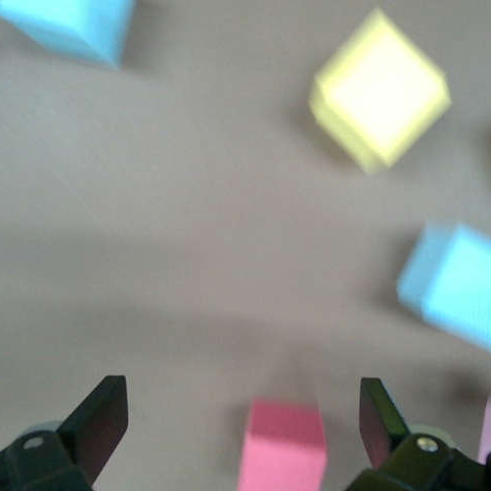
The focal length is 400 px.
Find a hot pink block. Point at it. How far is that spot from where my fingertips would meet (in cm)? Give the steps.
Where the fingertips would meet: pixel (243, 399), depth ≈ 16.4 cm
Hot pink block: pixel (283, 450), depth ≈ 28.3 cm
Forward = object depth - fingertip depth = 28.3 - 16.4 = 11.9 cm
Right of the fingertips ≈ 2.2 cm
Down from the fingertips ≈ 8.2 cm
Straight-line distance = √(forward² + right² + down²) = √(11.9² + 2.2² + 8.2²) = 14.6 cm
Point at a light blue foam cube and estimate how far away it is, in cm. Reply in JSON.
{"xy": [465, 281], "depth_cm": 27.8}
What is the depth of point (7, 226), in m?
0.335
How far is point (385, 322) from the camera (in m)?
0.332
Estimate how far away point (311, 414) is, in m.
0.336
